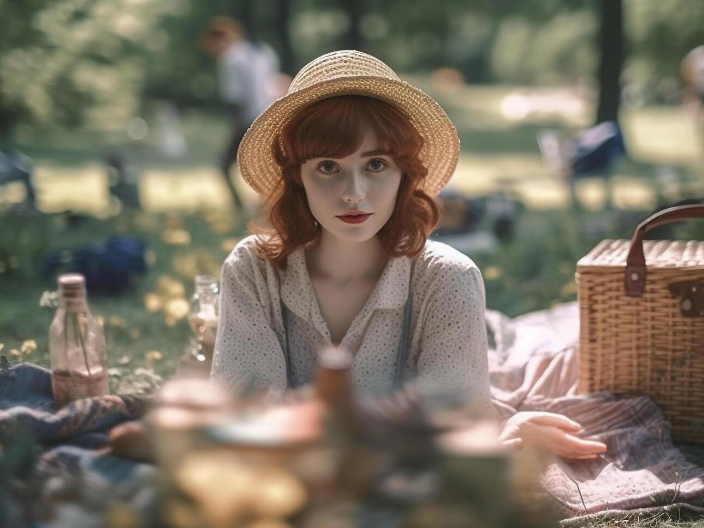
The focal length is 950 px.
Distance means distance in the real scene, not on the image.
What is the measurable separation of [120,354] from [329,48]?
3163 cm

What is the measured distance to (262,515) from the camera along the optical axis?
1.35 metres

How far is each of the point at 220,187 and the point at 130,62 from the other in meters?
14.0

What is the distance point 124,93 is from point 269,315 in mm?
21648

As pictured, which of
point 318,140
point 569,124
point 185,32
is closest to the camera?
point 318,140

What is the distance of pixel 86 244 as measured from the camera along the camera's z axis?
22.5 feet

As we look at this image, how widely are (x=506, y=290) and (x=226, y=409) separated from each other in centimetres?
450

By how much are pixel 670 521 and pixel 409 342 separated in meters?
0.93

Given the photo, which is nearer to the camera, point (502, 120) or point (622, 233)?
point (622, 233)

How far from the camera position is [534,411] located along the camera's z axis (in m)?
3.15

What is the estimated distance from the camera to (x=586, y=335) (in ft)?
11.7

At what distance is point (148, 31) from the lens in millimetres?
30195

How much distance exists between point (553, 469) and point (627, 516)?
27cm

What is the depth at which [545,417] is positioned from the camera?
9.95ft

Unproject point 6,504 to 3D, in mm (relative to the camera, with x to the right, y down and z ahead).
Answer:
(-580, 404, 1600)

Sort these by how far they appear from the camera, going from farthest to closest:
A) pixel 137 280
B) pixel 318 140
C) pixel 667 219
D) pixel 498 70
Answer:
pixel 498 70 → pixel 137 280 → pixel 667 219 → pixel 318 140

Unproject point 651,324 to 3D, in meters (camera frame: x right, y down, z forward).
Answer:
(1.09, 0.22, 3.46)

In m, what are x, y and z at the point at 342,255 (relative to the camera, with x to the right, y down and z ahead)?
(-0.03, -0.03, 2.97)

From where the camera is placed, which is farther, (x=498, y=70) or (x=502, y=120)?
(x=498, y=70)

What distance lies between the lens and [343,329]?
2987 mm

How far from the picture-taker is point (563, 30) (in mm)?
36260

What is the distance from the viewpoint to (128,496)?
1514 millimetres

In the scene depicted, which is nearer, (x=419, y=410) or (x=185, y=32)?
(x=419, y=410)
